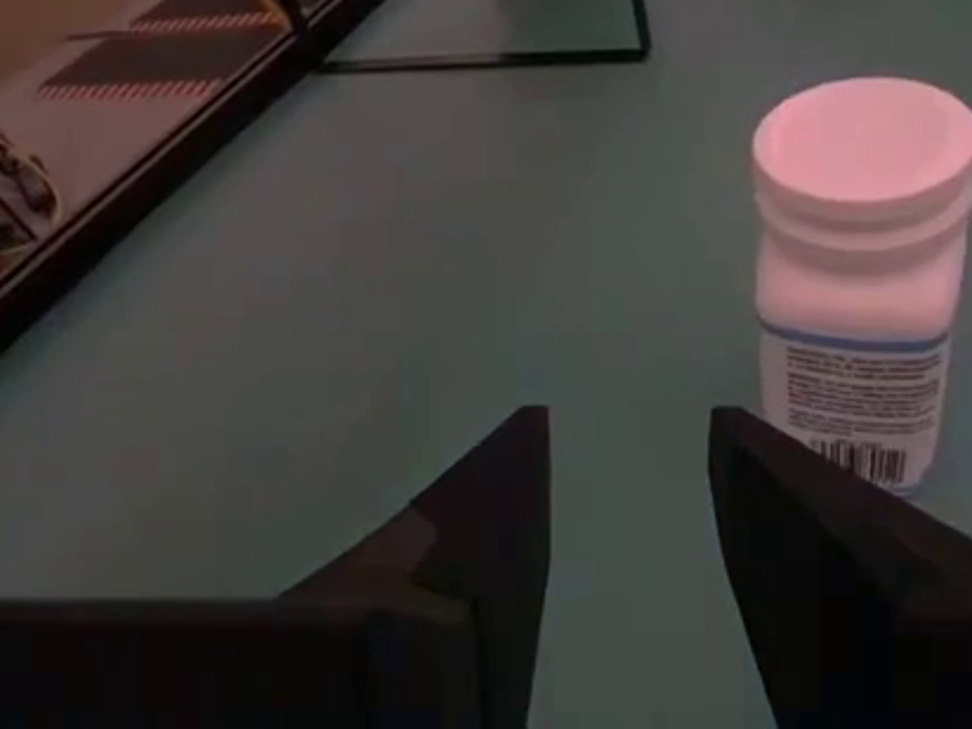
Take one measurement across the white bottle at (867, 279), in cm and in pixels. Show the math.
Physical size ≈ 3.6 cm
Edge pixels: (758, 257), (959, 298)
Size in pixels = √((959 − 758)² + (298 − 257)²) = 205 px
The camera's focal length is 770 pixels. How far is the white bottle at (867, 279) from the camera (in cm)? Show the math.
Depth = focal length × physical size / size in pixels = 770 × 3.6 / 205 = 13.5 cm
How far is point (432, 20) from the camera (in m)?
0.446
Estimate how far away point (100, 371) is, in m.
0.284
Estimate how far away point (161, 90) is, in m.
2.713
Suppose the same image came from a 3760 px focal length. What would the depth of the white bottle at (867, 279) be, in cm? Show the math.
Depth = focal length × physical size / size in pixels = 3760 × 3.6 / 205 = 66.0 cm
